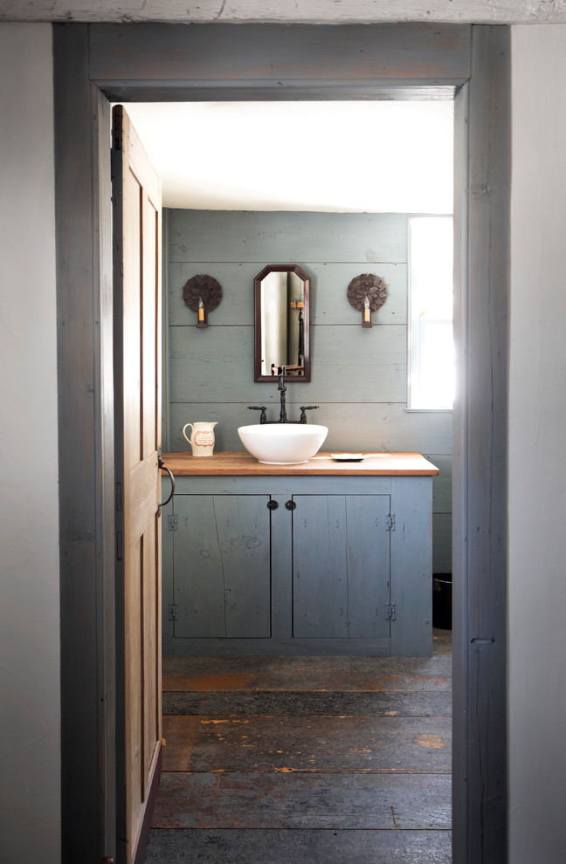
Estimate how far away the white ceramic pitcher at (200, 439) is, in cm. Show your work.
Endpoints: (182, 433), (214, 433)
True size: about 17.9 cm
Size in pixels = 214 - 182 = 32 px
Focal length: about 610 px
Distance from the camera = focal length * true size / size in pixels = 610 * 17.9 / 32 = 341.2 cm
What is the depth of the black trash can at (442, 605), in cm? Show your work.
Endpoints: (442, 573), (442, 629)
True size: about 32.0 cm
Size in pixels = 629 - 573 = 56 px
Distance from the camera = focal length * true size / size in pixels = 610 * 32.0 / 56 = 348.6 cm
